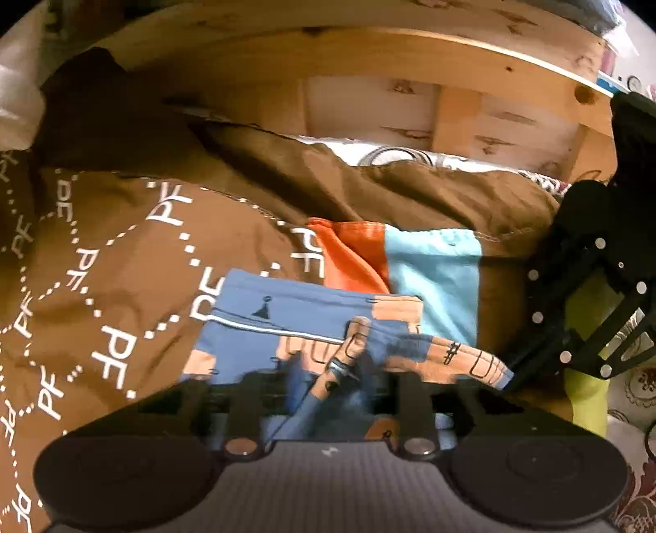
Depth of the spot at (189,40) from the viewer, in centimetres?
Around 22.5 cm.

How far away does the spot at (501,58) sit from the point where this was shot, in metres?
0.196 m or so.

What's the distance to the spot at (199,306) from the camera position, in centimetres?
About 17.0 cm.

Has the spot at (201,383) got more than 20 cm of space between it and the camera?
Nope.

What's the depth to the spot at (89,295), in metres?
The spot at (89,295) sits about 0.141 m away.

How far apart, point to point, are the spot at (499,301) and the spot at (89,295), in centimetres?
Best guess: 25.4 cm.

